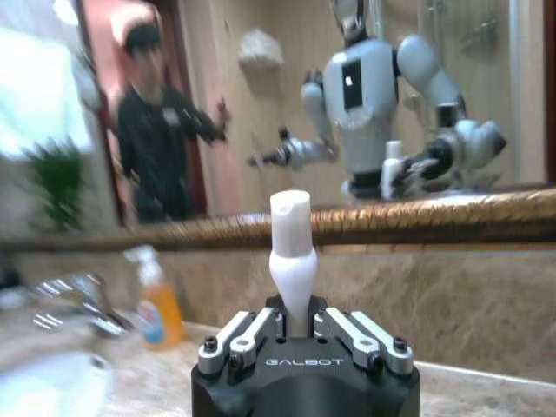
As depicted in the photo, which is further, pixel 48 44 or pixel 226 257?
pixel 48 44

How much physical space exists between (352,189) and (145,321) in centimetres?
90.9

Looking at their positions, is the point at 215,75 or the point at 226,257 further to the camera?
the point at 215,75

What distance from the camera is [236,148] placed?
7.861 ft

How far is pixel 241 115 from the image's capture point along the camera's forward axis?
246.4 cm

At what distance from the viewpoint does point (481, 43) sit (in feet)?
6.673

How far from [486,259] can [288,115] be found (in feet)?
9.385

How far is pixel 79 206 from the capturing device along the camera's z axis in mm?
1262

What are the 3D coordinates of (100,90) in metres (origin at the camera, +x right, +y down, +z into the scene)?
(-1.146, -0.592, 1.791)

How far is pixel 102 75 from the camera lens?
186.8 cm

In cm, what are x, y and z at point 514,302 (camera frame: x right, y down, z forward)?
(27.5, 7.8, 32.8)

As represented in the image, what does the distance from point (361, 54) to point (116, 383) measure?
1.068m

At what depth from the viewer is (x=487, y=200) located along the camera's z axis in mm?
318

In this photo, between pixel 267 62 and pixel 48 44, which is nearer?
pixel 48 44

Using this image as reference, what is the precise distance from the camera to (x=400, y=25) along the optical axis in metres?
2.383

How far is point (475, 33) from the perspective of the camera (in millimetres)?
2039

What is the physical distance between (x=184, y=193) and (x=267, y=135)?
1.302 m
